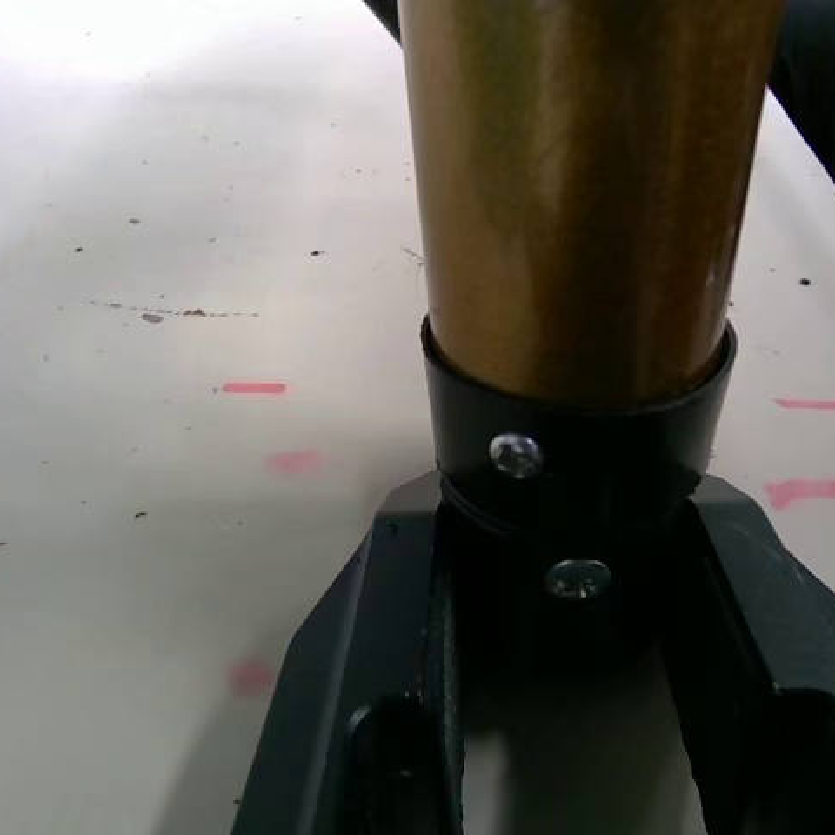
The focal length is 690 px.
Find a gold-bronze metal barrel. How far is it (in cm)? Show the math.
Position in the image: (578, 287)
Edges: (421, 203), (743, 203)
Apparent size = 743 - 421 = 322 px
True size ≈ 2.7 cm
Distance from the camera = focal length · true size / apparent size = 690 · 2.7 / 322 = 5.8 cm
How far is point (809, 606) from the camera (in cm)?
6.3
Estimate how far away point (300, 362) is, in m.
0.125
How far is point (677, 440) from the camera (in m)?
0.064
